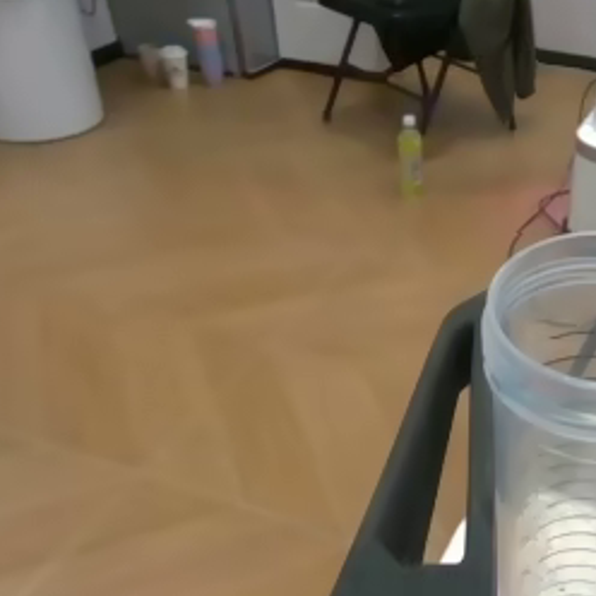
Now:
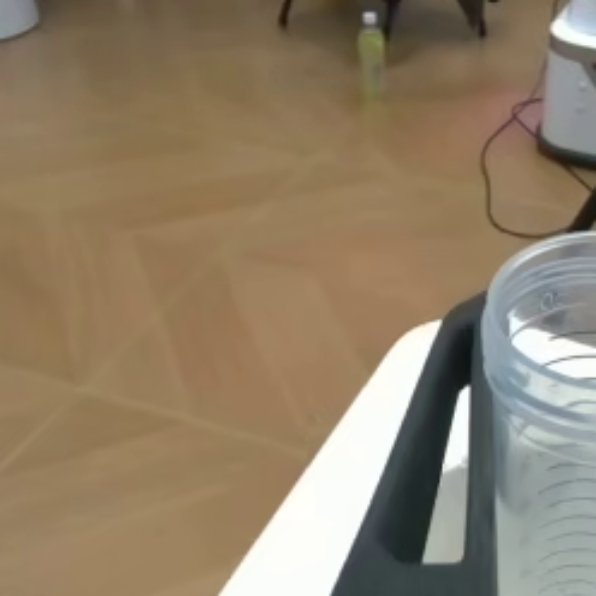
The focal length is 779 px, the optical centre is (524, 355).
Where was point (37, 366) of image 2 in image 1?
[101, 451]
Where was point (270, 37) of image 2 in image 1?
[314, 131]
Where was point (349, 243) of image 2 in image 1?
[388, 334]
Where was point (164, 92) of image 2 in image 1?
[217, 186]
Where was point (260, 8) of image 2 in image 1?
[306, 102]
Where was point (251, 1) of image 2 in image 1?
[297, 95]
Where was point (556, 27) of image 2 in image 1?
[582, 132]
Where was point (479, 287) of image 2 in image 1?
hidden
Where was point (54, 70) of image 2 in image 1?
[117, 166]
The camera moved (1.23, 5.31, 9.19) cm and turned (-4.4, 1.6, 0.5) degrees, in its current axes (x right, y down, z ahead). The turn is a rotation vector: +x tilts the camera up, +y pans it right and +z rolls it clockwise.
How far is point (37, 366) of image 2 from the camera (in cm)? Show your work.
In image 1: (101, 451)
Lens distortion: too large to triangulate
Depth ≈ 123.5 cm
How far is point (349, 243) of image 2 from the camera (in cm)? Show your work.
In image 1: (388, 334)
Lens distortion: small
Without the rotation = (388, 334) rotated by (4.4, -1.6, -0.5) degrees = (364, 275)
Parallax in y = 275 − 243 = 32 px
Pixels from centre = 275 − 355 = -80 px
Depth = (focal length × move down − pixels from centre × move ahead) ÷ parallax = (779 × 5.31 − (-80) × 9.19) ÷ 32 = (4136.49 − (-735.2)) ÷ 32 = 4871.69 ÷ 32 = 152.2 cm
